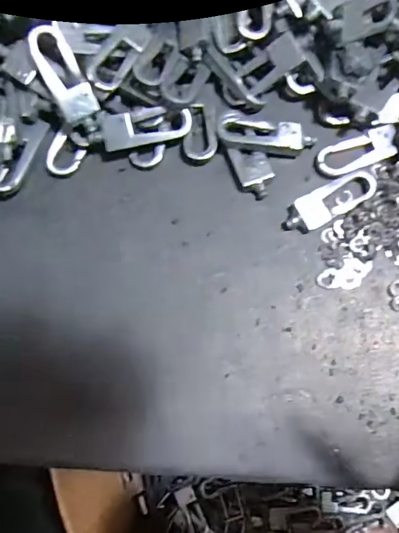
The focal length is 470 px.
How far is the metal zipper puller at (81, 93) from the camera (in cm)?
19.7
